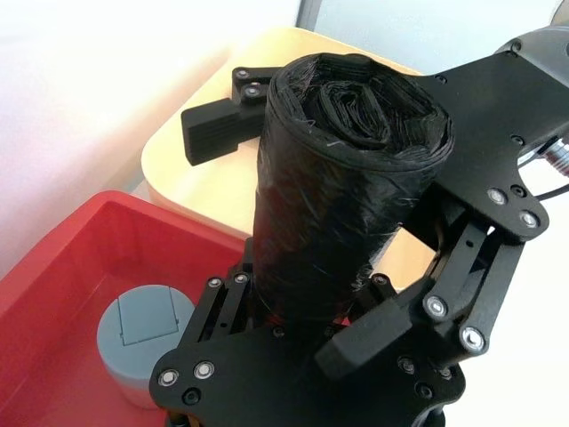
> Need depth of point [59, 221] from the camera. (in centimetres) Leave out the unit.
27.9
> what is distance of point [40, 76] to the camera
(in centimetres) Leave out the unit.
21.2
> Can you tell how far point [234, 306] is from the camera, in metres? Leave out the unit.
0.133
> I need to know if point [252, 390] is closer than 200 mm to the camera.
Yes
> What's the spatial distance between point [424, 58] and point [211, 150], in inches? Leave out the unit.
25.3
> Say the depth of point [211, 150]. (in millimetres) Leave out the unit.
114
